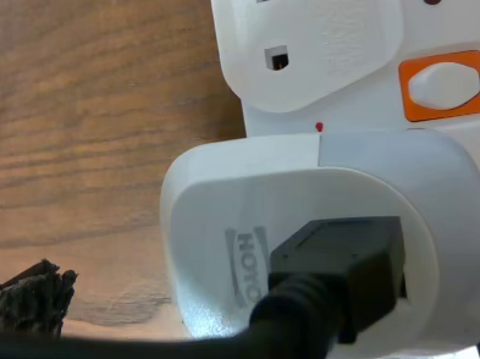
(1) Distance, please: fingertips to the white adapter at (351,17).
Solution: 70 mm.
